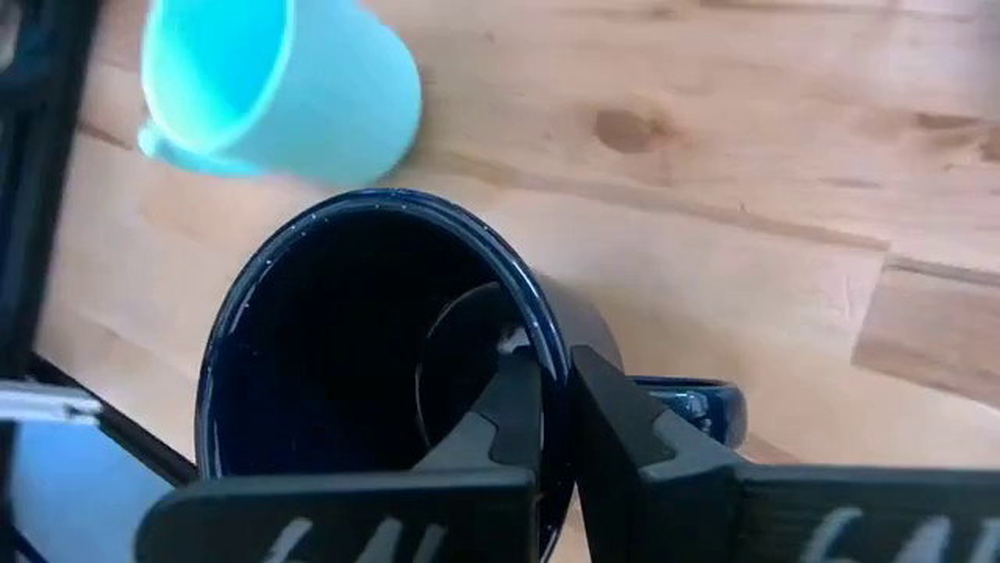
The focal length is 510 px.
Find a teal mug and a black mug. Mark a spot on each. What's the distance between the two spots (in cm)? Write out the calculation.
Teal mug: pixel (283, 78), depth ≈ 17.6 cm
Black mug: pixel (346, 288), depth ≈ 14.1 cm
Gap across the image ≈ 8.0 cm
Depth gap = 17.6 - 14.1 = 3.5 cm
Straight-line distance = sqrt(gap across the image^2 + depth gap^2) = sqrt(8.0^2 + 3.5^2) = 8.7 cm
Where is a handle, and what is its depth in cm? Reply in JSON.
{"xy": [158, 147], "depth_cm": 22.5}
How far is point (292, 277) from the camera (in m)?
0.127
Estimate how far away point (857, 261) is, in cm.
17.7
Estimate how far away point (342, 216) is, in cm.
11.5
